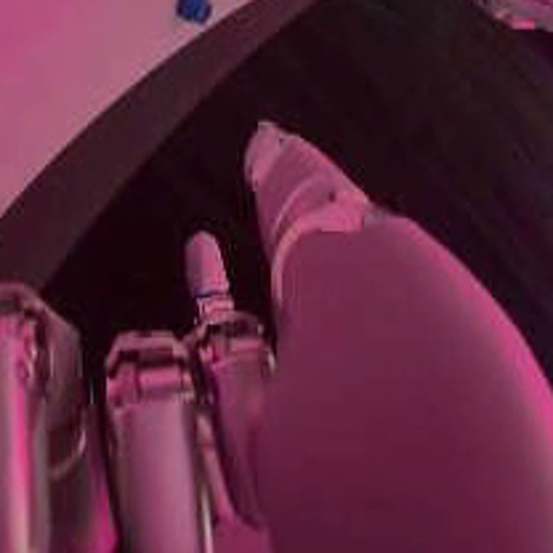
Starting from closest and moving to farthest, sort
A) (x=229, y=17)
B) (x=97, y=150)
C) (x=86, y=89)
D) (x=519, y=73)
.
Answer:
(x=86, y=89)
(x=97, y=150)
(x=229, y=17)
(x=519, y=73)

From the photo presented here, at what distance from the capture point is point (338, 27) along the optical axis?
3.743 feet

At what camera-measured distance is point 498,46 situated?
5.039 ft

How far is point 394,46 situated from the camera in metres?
1.20

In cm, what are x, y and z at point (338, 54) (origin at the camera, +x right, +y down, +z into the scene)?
(19.5, -58.6, 108.2)

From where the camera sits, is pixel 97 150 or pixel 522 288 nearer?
pixel 97 150

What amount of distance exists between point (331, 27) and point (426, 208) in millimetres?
618

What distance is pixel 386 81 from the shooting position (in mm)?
1102

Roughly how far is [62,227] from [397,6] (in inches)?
61.06

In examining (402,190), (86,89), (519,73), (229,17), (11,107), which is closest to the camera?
(11,107)

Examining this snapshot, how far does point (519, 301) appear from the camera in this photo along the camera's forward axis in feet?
3.08

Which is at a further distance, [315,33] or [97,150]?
[315,33]

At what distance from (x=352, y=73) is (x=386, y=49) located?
24.1 cm

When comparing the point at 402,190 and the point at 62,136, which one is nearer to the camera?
the point at 62,136

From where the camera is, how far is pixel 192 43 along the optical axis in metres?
0.30

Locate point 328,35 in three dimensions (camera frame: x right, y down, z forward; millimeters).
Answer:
(164, -655, 1106)

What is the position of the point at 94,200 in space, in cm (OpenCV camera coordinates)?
(-16.3, -5.5, 29.7)

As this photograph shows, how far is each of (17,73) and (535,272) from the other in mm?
1315

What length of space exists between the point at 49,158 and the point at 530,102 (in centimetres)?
196.1

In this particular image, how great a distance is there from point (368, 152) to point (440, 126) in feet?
1.16

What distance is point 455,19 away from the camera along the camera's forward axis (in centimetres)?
146.9

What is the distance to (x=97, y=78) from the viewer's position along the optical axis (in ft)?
0.67

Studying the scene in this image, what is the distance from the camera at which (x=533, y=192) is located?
1147 millimetres
